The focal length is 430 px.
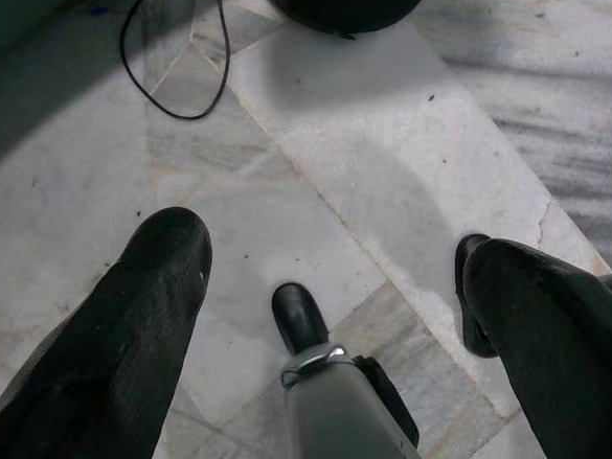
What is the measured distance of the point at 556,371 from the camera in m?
0.071

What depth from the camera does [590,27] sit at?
0.678 metres

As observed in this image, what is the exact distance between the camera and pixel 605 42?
0.679m

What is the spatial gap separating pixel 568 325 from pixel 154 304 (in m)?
0.066

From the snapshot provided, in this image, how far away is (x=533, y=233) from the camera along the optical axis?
672 millimetres

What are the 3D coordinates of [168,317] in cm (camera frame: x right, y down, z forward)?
(-2.4, 1.6, 7.6)

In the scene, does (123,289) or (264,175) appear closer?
(123,289)

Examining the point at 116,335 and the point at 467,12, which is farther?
the point at 467,12

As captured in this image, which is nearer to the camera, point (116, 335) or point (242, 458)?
point (116, 335)

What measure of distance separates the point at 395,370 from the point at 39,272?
1.865 feet

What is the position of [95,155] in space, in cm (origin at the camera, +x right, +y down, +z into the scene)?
(-32.1, -11.3, 65.1)

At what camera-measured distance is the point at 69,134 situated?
650 millimetres

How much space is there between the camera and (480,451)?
0.662m

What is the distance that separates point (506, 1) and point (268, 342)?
0.661 meters

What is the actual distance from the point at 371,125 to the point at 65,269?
51.9cm

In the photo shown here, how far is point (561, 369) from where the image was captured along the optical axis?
2.71 inches

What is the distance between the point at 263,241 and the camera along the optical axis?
657 mm

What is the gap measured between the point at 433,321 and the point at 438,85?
0.373m

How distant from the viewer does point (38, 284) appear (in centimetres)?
65.1

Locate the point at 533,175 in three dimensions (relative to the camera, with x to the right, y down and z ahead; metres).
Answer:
(0.364, -0.087, 0.673)

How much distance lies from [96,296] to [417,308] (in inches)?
25.19
